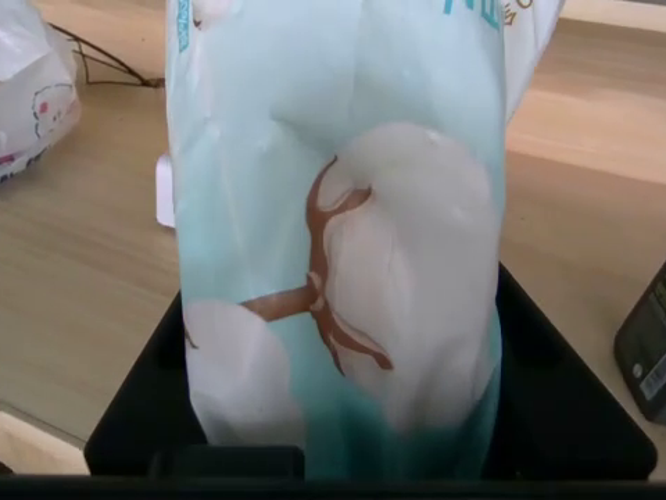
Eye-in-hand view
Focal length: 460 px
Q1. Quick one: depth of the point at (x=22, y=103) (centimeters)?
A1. 37.8 cm

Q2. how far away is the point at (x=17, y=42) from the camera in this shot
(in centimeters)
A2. 47.6 cm

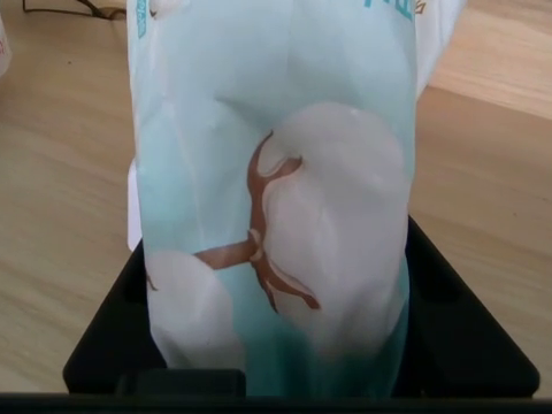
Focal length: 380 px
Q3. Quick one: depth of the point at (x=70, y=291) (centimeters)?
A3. 17.0 cm

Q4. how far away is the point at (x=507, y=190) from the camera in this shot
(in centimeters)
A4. 30.2 cm

